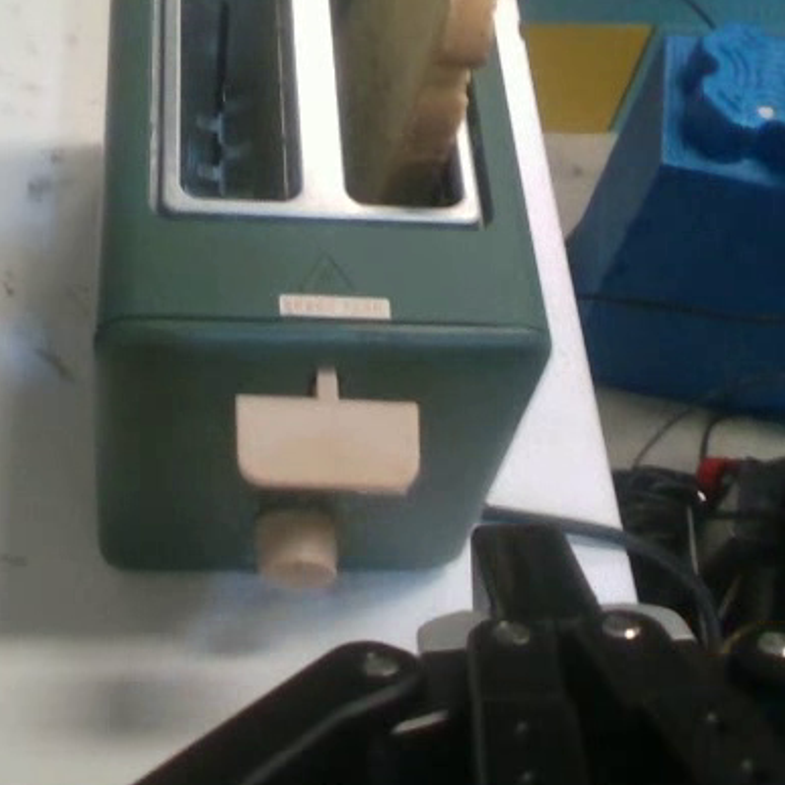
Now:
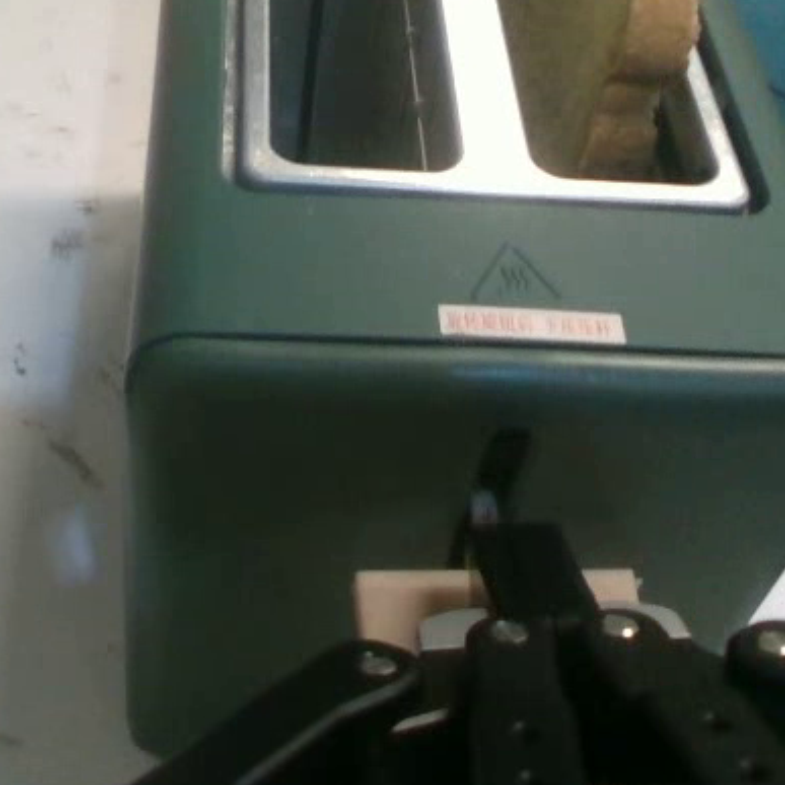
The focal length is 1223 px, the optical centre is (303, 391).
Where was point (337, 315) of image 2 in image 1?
[219, 302]
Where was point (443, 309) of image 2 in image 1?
[282, 297]
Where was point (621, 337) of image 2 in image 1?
[388, 314]
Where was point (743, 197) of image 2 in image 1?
[476, 216]
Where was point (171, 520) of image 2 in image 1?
[122, 420]
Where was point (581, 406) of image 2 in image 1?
[363, 355]
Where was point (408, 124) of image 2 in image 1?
[280, 144]
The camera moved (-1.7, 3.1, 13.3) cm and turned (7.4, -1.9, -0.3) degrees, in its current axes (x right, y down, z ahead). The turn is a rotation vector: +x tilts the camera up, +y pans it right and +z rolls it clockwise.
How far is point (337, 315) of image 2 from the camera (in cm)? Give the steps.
In image 1: (219, 302)
Lens distortion: small
Without the rotation = (219, 302) rotated by (-7.4, 1.9, 0.3) degrees = (260, 460)
Disparity in y = 460 - 315 = 145 px
Pixels from centre = 460 - 391 = 69 px
Depth = (focal length * move down - pixels from centre * move ahead) / disparity = (1223 * 3.1 - 69 * 13.3) / 145 = (3791.3 - 917.7) / 145 = 2873.6 / 145 = 19.8 cm
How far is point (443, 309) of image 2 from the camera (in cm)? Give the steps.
In image 1: (282, 297)
Lens distortion: small
Without the rotation = (282, 297) rotated by (-7.4, 1.9, 0.3) degrees = (323, 455)
Disparity in y = 455 - 309 = 146 px
Pixels from centre = 455 - 391 = 64 px
Depth = (focal length * move down - pixels from centre * move ahead) / disparity = (1223 * 3.1 - 64 * 13.3) / 146 = (3791.3 - 851.2) / 146 = 2940.1 / 146 = 20.1 cm
